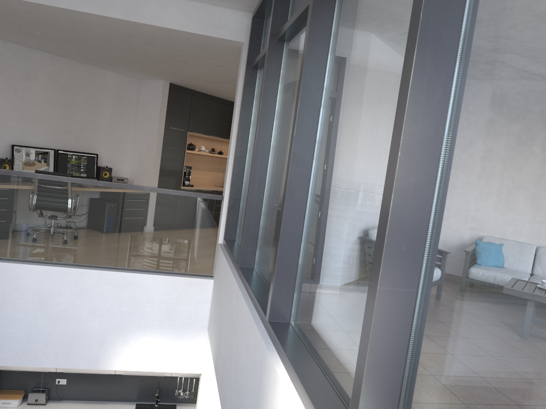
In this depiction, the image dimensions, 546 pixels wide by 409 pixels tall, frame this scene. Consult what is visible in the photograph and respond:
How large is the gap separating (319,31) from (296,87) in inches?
26.6

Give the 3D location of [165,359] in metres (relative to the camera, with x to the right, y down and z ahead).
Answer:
(-1.15, 1.65, 5.04)

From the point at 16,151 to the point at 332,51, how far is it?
5.90 m

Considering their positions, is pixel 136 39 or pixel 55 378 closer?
pixel 136 39

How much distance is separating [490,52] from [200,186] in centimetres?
903

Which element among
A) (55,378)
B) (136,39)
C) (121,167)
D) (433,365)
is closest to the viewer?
(433,365)

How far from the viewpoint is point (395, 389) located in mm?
1365

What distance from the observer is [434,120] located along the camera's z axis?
51.1 inches

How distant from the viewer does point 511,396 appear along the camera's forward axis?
0.96 m

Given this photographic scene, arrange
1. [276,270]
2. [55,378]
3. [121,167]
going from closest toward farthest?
[276,270]
[55,378]
[121,167]

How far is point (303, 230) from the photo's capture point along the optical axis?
255 cm

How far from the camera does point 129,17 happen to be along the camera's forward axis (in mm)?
4604

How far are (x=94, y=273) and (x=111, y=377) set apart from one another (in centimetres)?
330

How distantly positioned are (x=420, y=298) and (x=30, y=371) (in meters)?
7.40

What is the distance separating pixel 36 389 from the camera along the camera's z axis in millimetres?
7088

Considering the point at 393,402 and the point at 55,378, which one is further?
the point at 55,378

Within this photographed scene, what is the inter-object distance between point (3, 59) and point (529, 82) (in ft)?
23.8

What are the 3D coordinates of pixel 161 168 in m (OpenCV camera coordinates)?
(-2.02, -0.66, 8.54)

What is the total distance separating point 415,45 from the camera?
1266 mm

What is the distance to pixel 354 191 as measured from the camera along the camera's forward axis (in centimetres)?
190

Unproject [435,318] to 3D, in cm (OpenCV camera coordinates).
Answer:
(43, 30, 125)

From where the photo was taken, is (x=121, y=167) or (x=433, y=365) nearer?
(x=433, y=365)

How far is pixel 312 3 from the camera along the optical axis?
243 centimetres
